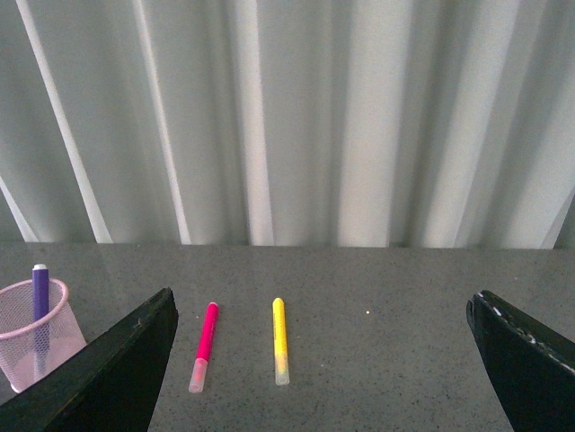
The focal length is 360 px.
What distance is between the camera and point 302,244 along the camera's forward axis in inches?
26.97

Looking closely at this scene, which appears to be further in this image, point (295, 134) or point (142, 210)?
point (142, 210)

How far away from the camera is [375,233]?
2.082 feet

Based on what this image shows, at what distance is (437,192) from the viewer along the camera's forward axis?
596 mm

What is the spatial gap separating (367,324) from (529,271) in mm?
310

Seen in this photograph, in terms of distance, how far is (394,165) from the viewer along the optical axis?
0.560 m

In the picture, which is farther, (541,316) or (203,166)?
(203,166)

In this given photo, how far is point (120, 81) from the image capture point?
0.560m

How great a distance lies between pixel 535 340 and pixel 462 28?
539 mm

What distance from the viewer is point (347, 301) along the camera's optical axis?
1.704 ft

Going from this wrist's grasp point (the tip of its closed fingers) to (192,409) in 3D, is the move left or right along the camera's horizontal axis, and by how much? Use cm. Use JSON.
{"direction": "left", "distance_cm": 10.9}

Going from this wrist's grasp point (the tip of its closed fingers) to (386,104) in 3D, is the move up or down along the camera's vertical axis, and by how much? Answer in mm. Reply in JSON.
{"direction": "up", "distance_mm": 189}

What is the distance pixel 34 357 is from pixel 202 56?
438 mm

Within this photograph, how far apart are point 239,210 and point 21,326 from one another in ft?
1.223

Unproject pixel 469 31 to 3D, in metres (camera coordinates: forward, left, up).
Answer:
(0.482, -0.247, 0.258)

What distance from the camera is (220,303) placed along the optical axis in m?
0.522

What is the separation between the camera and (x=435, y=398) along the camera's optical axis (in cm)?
38.3

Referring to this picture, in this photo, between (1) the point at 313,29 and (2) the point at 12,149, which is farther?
(2) the point at 12,149

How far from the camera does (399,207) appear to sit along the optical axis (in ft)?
2.090

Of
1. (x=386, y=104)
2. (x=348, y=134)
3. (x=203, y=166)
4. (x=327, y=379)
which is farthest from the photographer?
(x=203, y=166)

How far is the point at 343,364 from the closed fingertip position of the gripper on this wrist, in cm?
36.0

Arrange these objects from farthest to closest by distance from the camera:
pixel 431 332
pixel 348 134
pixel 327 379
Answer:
pixel 348 134
pixel 431 332
pixel 327 379

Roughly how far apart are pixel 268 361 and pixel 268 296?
0.391ft

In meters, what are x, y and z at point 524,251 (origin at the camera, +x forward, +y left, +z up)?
(0.628, -0.418, -0.055)

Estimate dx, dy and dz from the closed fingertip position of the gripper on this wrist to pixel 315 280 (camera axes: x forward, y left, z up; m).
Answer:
(0.467, -0.036, -0.072)

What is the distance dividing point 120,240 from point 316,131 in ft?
1.376

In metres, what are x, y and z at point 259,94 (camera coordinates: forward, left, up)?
(0.513, 0.041, 0.180)
